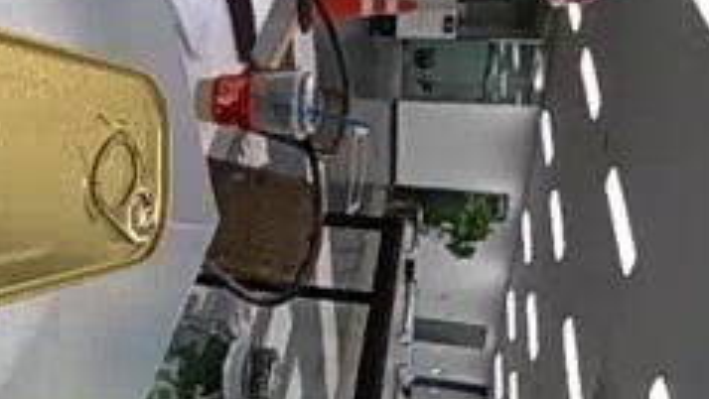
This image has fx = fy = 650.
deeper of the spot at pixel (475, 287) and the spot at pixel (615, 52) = spot at pixel (475, 287)
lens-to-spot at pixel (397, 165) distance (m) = 11.7
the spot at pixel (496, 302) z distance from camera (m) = 11.0
